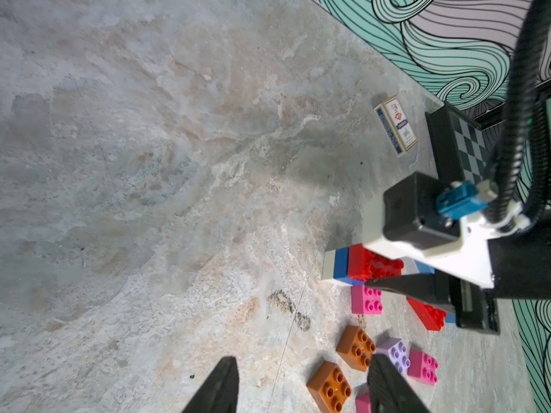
[request] Width across the orange brick at (327, 386), please. Answer in millimetres.
[reply] About 38 mm across.
